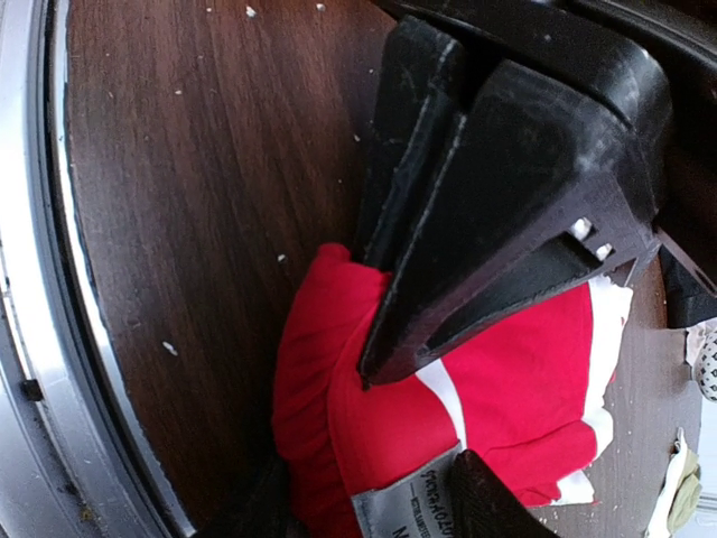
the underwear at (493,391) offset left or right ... Right: 4cm.
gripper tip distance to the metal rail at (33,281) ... 10cm.
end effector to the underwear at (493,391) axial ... 4cm.
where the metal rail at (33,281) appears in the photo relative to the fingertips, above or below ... Above.
